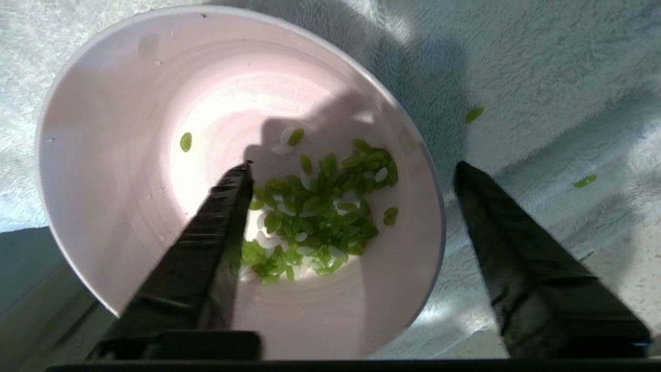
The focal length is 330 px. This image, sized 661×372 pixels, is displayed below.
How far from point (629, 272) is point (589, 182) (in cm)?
5.9

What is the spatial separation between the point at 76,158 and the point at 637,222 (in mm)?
227

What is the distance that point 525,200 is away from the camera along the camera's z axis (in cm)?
14.0

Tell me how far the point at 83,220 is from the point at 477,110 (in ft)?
0.518

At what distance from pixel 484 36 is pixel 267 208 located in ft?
0.366

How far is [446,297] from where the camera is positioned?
6.66 inches

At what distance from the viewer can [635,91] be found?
0.118 m

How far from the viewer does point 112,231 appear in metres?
0.136

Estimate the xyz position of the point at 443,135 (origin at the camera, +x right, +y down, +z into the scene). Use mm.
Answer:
(46, -21, 135)

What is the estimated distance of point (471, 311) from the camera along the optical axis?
6.79 inches

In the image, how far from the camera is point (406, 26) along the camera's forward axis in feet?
0.393

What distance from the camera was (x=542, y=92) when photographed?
12.2 cm

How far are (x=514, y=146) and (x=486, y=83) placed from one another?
2.9 centimetres

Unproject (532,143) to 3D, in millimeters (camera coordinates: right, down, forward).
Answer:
(80, -18, 131)

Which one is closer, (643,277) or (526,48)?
(526,48)

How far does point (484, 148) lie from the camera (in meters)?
0.136

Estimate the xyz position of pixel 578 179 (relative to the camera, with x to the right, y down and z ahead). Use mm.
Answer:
(100, -3, 133)

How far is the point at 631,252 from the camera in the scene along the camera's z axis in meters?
0.150

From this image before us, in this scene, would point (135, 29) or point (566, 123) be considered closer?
point (135, 29)
